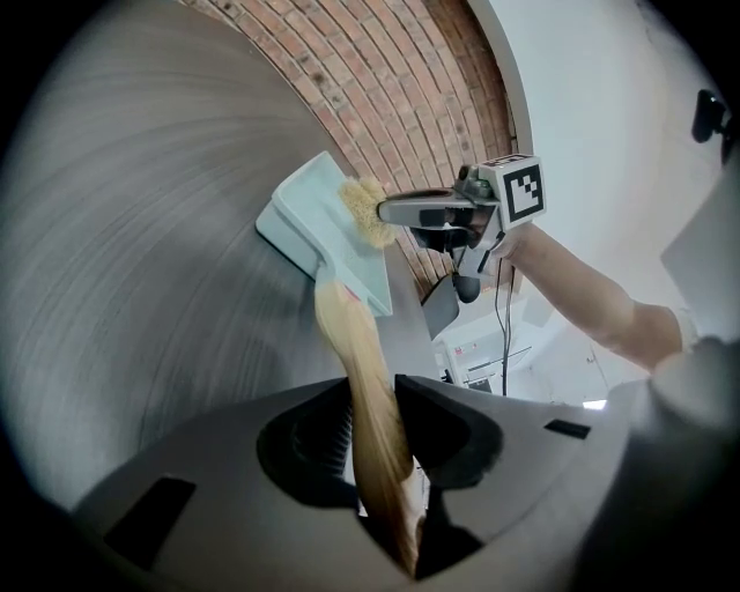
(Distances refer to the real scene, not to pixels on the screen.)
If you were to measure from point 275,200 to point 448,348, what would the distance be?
155.6 centimetres

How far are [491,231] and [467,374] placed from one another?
2484 mm

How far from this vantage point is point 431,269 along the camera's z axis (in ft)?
3.345

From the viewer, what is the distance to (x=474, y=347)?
1559mm

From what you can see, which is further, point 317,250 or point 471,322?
point 471,322

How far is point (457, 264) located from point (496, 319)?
1381mm

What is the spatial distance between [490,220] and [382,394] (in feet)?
0.625

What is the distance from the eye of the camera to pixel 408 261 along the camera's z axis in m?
0.953

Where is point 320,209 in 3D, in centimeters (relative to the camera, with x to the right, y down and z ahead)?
(-6.7, -10.8, 20.8)

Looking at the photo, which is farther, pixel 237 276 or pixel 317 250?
pixel 317 250

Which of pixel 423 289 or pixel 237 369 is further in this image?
pixel 423 289

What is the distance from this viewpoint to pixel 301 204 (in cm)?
17.5

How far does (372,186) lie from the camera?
17.9 cm

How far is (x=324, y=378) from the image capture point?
12.0cm

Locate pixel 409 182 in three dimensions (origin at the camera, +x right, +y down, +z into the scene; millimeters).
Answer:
(148, -451, 630)

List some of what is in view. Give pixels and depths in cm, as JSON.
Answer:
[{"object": "scrubber", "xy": [365, 208], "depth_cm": 19.4}]

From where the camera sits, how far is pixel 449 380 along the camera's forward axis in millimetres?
1154

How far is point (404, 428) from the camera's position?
8.0 centimetres
